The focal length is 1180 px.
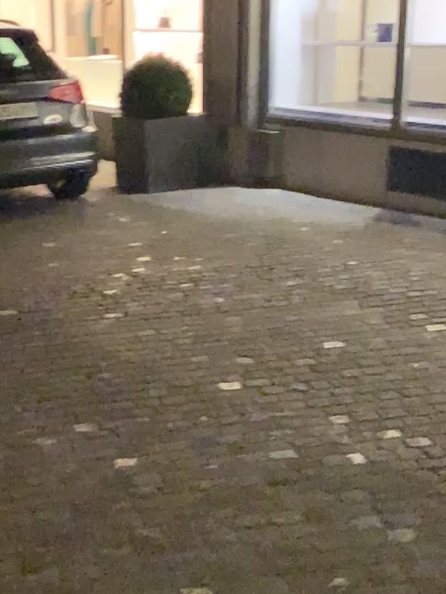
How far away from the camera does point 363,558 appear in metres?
3.11

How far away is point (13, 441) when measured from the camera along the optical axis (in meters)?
4.05

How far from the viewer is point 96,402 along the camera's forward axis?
4.43 m

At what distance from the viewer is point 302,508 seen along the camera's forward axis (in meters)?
3.44
